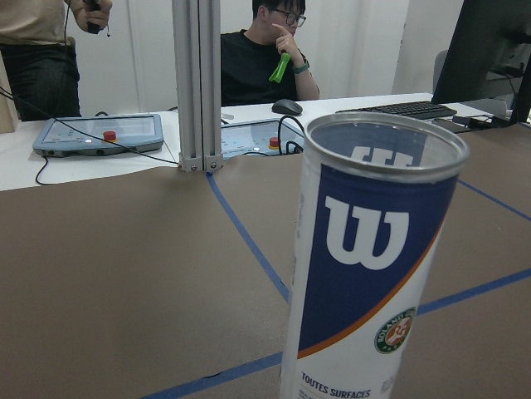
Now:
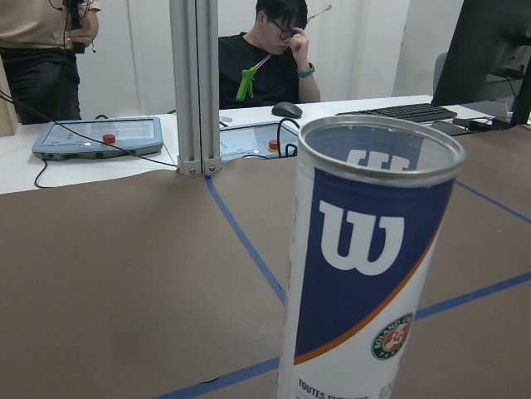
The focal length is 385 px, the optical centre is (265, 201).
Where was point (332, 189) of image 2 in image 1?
[338, 185]
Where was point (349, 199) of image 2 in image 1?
[355, 194]
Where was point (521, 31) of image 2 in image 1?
[521, 29]
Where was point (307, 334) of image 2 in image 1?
[311, 328]
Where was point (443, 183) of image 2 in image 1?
[447, 179]
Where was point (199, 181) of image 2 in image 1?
[200, 178]
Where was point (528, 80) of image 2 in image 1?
[527, 78]
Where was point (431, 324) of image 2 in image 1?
[431, 320]
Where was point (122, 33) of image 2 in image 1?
[121, 30]
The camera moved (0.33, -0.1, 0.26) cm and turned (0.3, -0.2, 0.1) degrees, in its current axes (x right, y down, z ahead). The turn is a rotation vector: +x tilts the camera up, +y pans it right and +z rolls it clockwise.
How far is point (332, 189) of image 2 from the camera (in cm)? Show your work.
Same point in image 1: (338, 185)
Lens distortion: small
Corrected for the turn = (338, 185) rotated by (-0.3, 0.2, -0.1) degrees = (339, 187)
Disparity in x = 339 - 332 = 7 px, too small to triangulate
Estimated depth ~ 16.0 cm
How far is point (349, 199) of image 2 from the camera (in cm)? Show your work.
Same point in image 1: (355, 194)
Lens distortion: small
Corrected for the turn = (355, 194) rotated by (-0.3, 0.2, -0.1) degrees = (356, 196)
Disparity in x = 356 - 349 = 7 px, too small to triangulate
Estimated depth ~ 15.8 cm
